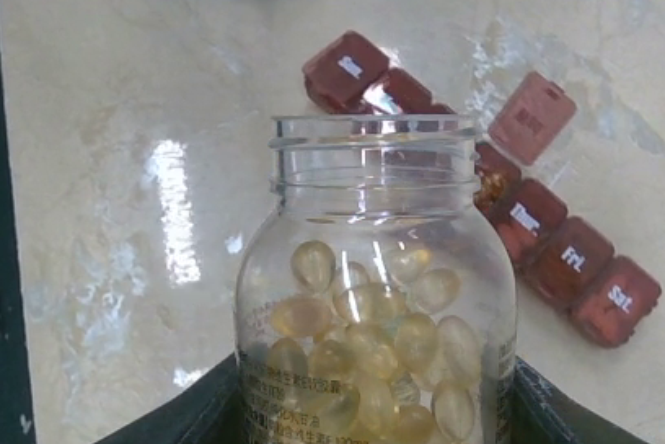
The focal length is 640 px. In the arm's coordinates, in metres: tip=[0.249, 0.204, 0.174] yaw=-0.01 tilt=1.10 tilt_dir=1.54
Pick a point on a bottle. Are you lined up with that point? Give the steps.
Bottle: at (377, 299)
Spot straight below the gripper: (378, 363)
Error right in the picture ≈ -0.002 m
Error up in the picture ≈ 0.004 m
Picture right, in the arm's axes = (cos(yaw), sin(yaw)) = (cos(-0.01), sin(-0.01)) = (1.000, -0.010)
Picture up, in the arm's axes = (-sin(yaw), cos(yaw)) = (0.010, 1.000)
Move = error right × picture right + error up × picture up = -0.002 × (1.000, -0.010) + 0.004 × (0.010, 1.000) = (-0.002, 0.004) m
New position = tip + move = (0.249, 0.204) + (-0.002, 0.004) = (0.247, 0.208) m
Distance to move = √((-0.002)² + 0.004²) = 0.004 m
Lined up (within 0.02 m)? 0.004 < 0.02, so yes
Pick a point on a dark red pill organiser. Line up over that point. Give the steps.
Dark red pill organiser: at (561, 255)
Spot straight below the gripper: (378, 363)
Error right in the picture ≈ 0.089 m
Error up in the picture ≈ 0.065 m
Picture right, in the arm's axes = (cos(yaw), sin(yaw)) = (cos(-0.01), sin(-0.01)) = (1.000, -0.010)
Picture up, in the arm's axes = (-sin(yaw), cos(yaw)) = (0.010, 1.000)
Move = error right × picture right + error up × picture up = 0.089 × (1.000, -0.010) + 0.065 × (0.010, 1.000) = (0.090, 0.064) m
New position = tip + move = (0.249, 0.204) + (0.090, 0.064) = (0.339, 0.268) m
Distance to move = √(0.090² + 0.064²) = 0.110 m
Lined up before moving (within 0.02 m)? 0.110 ≥ 0.02, so no
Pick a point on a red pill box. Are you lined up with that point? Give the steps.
Red pill box: at (623, 296)
Spot straight below the gripper: (378, 363)
Error right in the picture ≈ 0.118 m
Error up in the picture ≈ 0.045 m
Picture right, in the arm's axes = (cos(yaw), sin(yaw)) = (cos(-0.01), sin(-0.01)) = (1.000, -0.010)
Picture up, in the arm's axes = (-sin(yaw), cos(yaw)) = (0.010, 1.000)
Move = error right × picture right + error up × picture up = 0.118 × (1.000, -0.010) + 0.045 × (0.010, 1.000) = (0.118, 0.044) m
New position = tip + move = (0.249, 0.204) + (0.118, 0.044) = (0.367, 0.248) m
Distance to move = √(0.118² + 0.044²) = 0.126 m
Lined up (within 0.02 m)? 0.126 ≥ 0.02, so no
